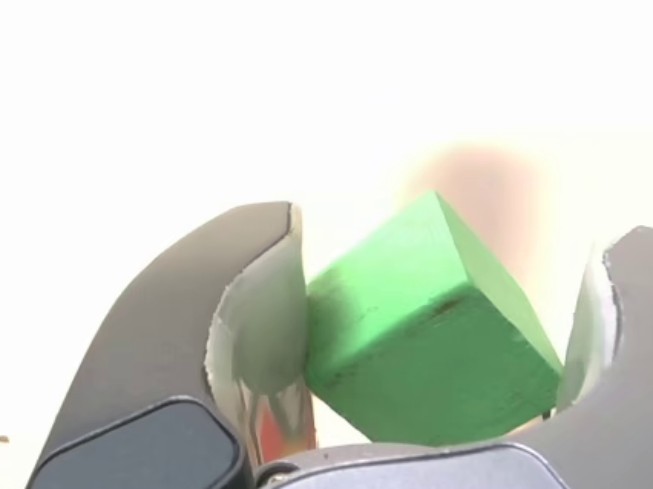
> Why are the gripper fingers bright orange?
They aren't orange, the fingers are grey with pale inner pads.
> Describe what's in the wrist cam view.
A green block with some dark scuff marks sits between two grey gripper fingers with pale inner pads. The background is bright and mostly washed-out white, with a blurry brownish patch behind the block. Something reddish and shiny shows at the lower left, by the left finger.
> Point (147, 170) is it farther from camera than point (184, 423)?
Yes.
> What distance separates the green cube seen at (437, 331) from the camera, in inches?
Around 4.2 in.
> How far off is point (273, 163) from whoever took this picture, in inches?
Around 10.8 in.
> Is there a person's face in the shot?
No, no face in view.
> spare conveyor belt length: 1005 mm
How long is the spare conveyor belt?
The spare conveyor belt is 1005 mm long.
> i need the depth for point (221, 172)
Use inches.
Around 10.9 in.
